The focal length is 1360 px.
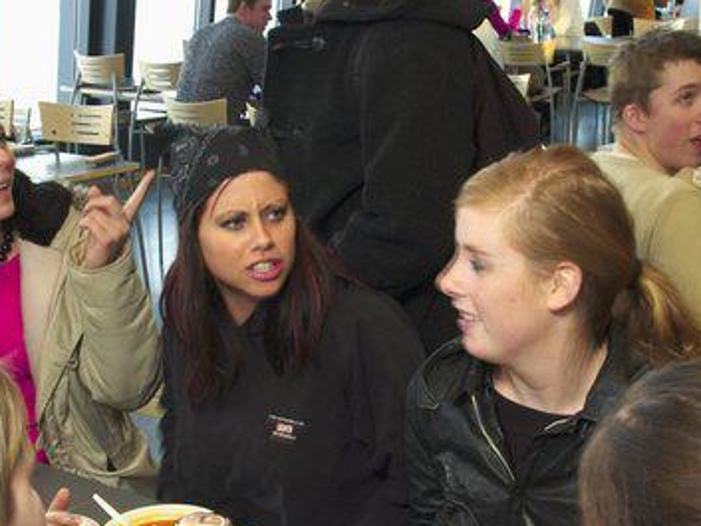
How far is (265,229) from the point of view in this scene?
2370mm

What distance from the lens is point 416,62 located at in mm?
2652

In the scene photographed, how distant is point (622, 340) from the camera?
208 cm

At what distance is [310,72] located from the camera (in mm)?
2816

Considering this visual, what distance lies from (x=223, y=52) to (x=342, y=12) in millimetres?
4258

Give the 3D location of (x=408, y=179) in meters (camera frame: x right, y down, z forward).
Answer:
(0.11, -0.16, 2.65)

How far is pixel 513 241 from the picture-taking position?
2.05 meters

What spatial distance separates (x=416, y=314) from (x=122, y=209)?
0.64 meters

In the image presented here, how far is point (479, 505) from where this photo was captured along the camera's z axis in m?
2.07

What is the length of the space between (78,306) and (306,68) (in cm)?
67

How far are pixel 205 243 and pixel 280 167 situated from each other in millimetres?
214

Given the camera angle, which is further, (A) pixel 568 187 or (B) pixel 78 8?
(B) pixel 78 8

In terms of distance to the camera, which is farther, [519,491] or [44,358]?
[44,358]

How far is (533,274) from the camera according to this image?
6.66 ft

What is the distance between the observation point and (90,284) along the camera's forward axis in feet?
8.75

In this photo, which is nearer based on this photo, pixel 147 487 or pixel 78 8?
pixel 147 487

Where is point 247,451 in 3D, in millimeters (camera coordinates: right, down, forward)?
(-186, 340, 2425)

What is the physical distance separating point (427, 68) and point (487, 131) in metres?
0.20

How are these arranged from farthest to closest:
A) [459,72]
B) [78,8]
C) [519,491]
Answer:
1. [78,8]
2. [459,72]
3. [519,491]

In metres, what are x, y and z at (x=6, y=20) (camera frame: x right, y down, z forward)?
(-2.23, -1.56, 9.01)

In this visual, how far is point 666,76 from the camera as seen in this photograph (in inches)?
123

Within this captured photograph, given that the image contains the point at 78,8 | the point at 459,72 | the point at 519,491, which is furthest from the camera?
the point at 78,8

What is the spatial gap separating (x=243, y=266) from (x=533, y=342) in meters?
0.58
